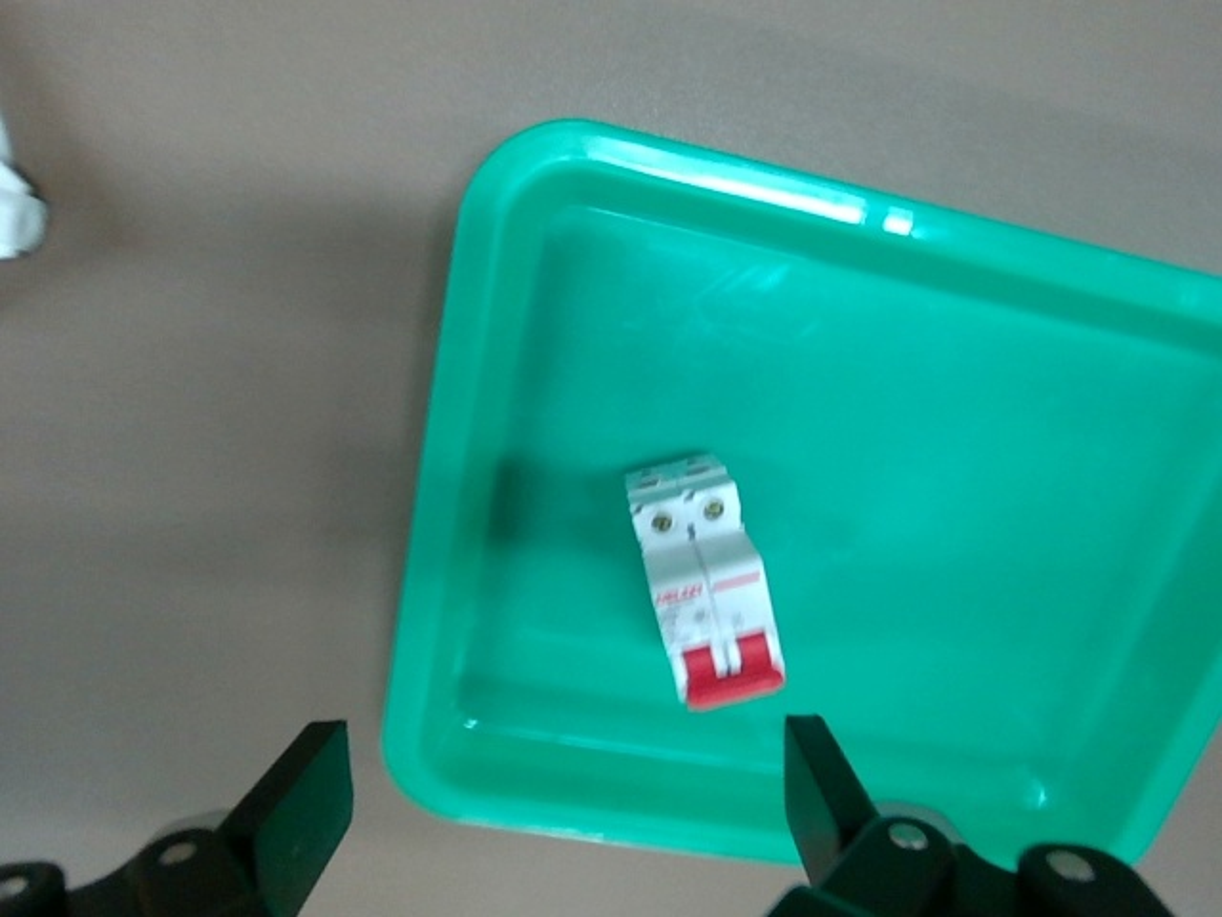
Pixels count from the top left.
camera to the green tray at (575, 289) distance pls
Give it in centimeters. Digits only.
26.0
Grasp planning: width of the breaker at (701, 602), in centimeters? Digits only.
3.6
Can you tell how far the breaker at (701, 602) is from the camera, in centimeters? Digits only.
22.8
